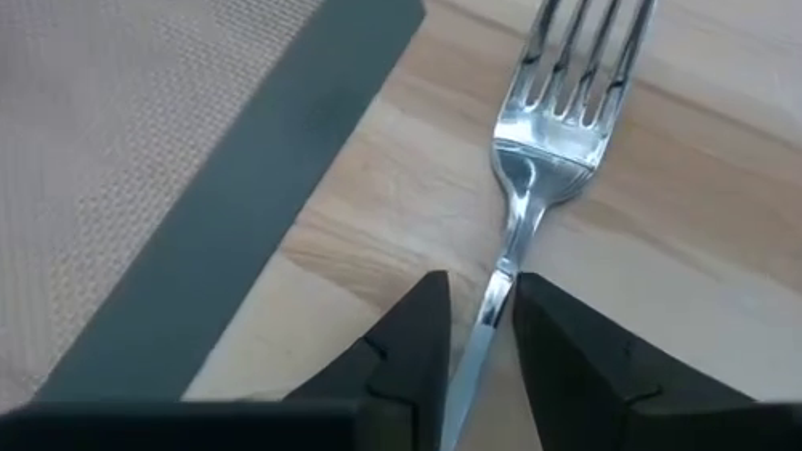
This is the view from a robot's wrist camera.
The silver fork at pixel (547, 134) is at a depth of 10.1 cm.
Lining up the fingers on the silver fork at pixel (547, 134) means moving them 1.1 cm to the right and 3.3 cm up.
